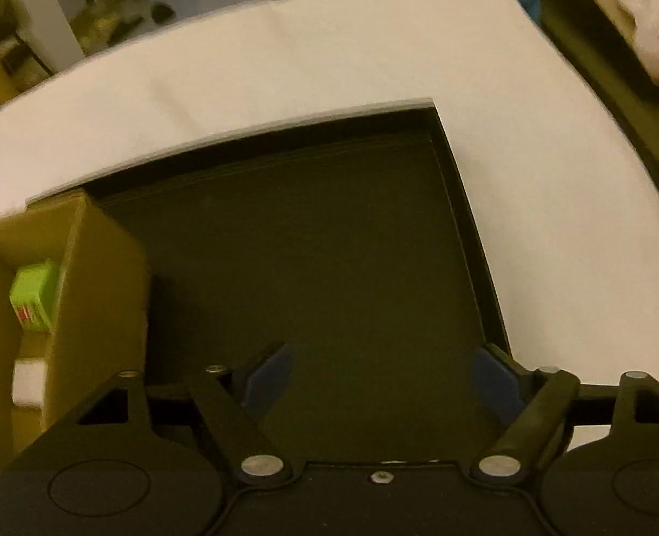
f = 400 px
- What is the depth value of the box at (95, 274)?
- 20.4 centimeters
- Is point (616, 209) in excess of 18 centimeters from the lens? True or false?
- True
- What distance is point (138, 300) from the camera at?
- 24.2 centimeters
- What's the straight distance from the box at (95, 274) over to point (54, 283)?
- 7.6 centimeters
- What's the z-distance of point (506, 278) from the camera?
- 24.2 centimeters
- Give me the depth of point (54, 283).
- 24.2 centimeters
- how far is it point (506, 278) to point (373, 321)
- 9.1 centimeters
